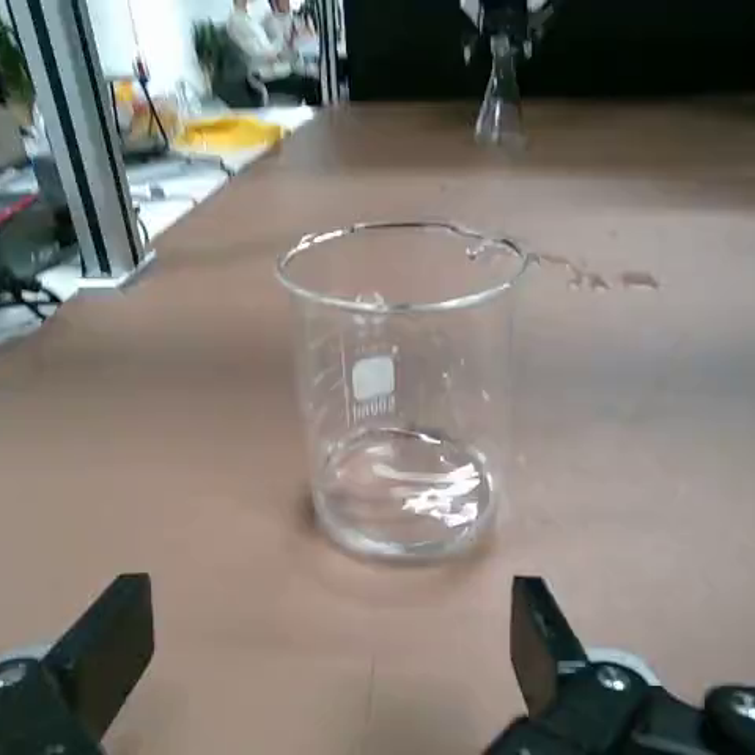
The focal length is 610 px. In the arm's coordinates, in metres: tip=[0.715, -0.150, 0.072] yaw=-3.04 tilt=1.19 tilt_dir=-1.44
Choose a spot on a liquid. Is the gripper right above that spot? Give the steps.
Liquid: pixel (401, 494)
Going straight down, the gripper lands at: (358, 747)
Offset right in the picture ≈ 0.018 m
Offset up in the picture ≈ 0.115 m
Picture right, in the arm's axes = (cos(yaw), sin(yaw)) = (cos(-3.04), sin(-3.04)) = (-0.995, -0.101)
Picture up, in the arm's axes = (-sin(yaw), cos(yaw)) = (0.101, -0.995)
Move = offset right × picture right + offset up × picture up = 0.018 × (-0.995, -0.101) + 0.115 × (0.101, -0.995) = (-0.006, -0.116) m
Goal = tip + move = (0.715, -0.150) + (-0.006, -0.116) = (0.709, -0.266) m
Length of the move = √((-0.006)² + (-0.116)²) = 0.116 m
Lined up (within 0.02 m)? 0.116 ≥ 0.02, so no
